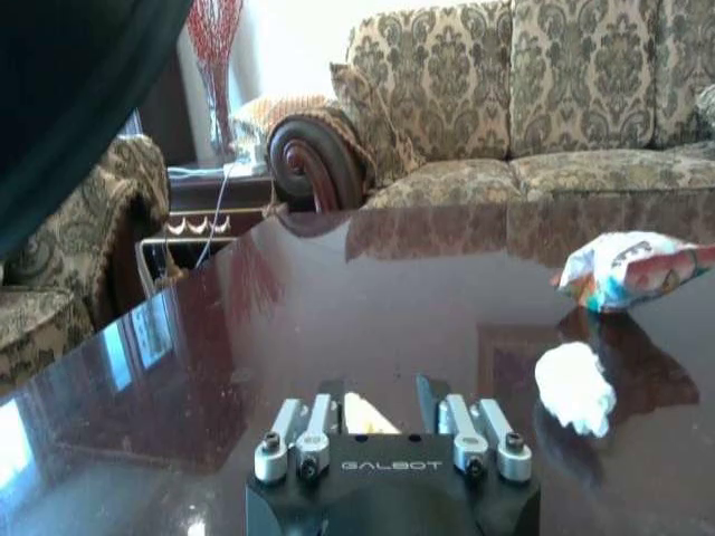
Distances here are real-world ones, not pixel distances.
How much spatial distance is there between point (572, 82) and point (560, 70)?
59 mm

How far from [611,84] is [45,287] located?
1885mm

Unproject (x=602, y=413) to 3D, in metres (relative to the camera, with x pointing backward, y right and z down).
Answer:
(-0.219, 0.147, 0.064)

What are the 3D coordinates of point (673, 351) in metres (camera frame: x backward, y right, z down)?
(-0.285, 0.247, 0.046)

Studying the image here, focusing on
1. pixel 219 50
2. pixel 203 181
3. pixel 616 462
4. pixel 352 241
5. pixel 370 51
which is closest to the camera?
pixel 616 462

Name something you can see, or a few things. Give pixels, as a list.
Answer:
- pale scrap [363, 415]

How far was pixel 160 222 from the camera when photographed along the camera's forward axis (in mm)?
1006

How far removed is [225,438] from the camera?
0.27 metres

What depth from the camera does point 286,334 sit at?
38.5 cm

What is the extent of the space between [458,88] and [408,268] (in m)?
1.28

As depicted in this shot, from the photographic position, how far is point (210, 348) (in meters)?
0.38

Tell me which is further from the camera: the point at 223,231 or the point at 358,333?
the point at 223,231

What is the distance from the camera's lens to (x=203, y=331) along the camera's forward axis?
411 mm

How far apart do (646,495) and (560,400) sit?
0.184 feet

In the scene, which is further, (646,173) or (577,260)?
(646,173)

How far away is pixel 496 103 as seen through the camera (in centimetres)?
154.7

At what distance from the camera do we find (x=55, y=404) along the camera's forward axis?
32.5 cm

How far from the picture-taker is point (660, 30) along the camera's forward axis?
4.475 ft
